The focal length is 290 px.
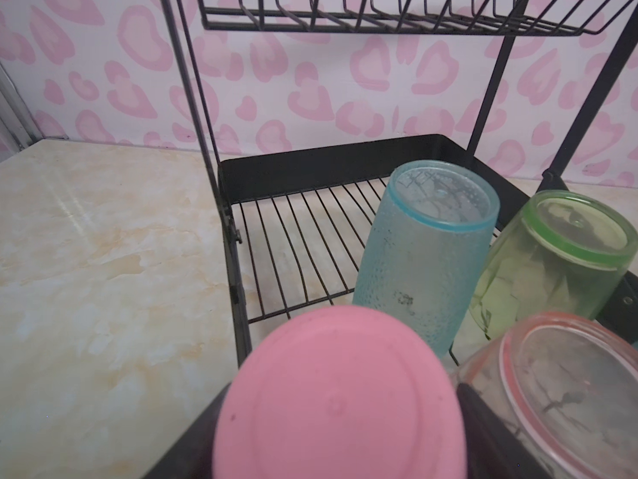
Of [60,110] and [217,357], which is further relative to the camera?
[60,110]

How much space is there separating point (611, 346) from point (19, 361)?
368mm

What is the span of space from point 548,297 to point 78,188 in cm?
50.6

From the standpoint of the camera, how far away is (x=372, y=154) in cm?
35.2

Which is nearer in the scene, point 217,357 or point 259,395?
point 259,395

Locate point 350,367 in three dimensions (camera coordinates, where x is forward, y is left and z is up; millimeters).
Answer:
(75, -8, -31)

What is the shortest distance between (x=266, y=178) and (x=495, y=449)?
0.998 ft

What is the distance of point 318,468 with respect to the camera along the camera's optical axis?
0.06 m

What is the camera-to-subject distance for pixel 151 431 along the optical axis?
200 millimetres

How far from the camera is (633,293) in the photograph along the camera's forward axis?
0.634ft

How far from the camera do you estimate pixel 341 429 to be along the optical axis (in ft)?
0.22

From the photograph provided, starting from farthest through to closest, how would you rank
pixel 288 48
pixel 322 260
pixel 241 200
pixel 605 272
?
pixel 288 48
pixel 241 200
pixel 322 260
pixel 605 272

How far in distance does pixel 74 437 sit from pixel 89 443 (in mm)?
11

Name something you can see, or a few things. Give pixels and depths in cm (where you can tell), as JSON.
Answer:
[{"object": "green cup", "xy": [556, 264], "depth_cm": 15.8}, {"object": "opaque pink cup", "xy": [338, 406], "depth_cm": 6.9}, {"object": "black rack", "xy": [292, 228], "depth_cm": 32.6}, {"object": "clear pink cup", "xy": [577, 394]}]

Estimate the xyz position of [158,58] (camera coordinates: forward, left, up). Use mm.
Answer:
(425, 223, 238)

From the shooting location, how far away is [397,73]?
0.39 meters

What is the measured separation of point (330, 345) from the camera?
0.260 feet

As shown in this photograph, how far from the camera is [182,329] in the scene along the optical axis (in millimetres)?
252
